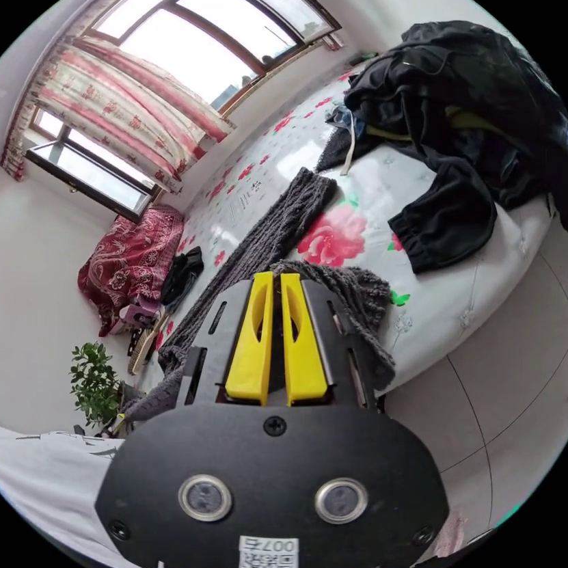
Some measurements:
<question>distance from camera to pixel x=227, y=184?</question>
<answer>134.2 centimeters</answer>
<question>Depth to pixel x=389, y=188, please.</question>
<answer>41.4 centimeters</answer>
<question>what is distance between pixel x=349, y=235 and pixel x=227, y=184</question>
<answer>126.4 centimeters</answer>
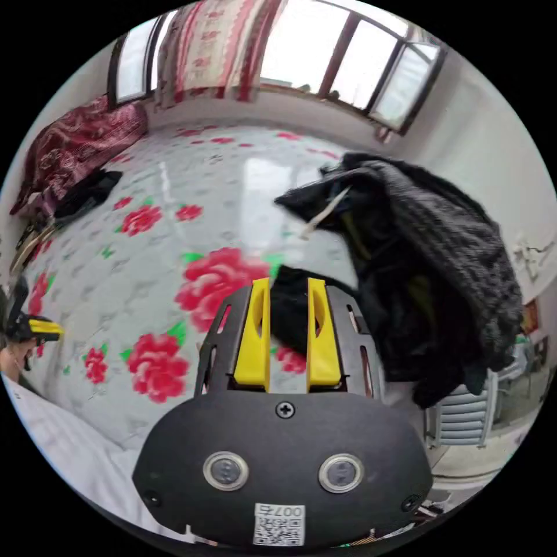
<question>distance from camera to pixel x=291, y=342?</question>
<answer>31.0 centimeters</answer>
<question>Depth to pixel x=180, y=217, please.</question>
<answer>40.5 centimeters</answer>
<question>what is distance between pixel x=180, y=217 and pixel x=179, y=183</question>
<answer>21.7 centimeters</answer>
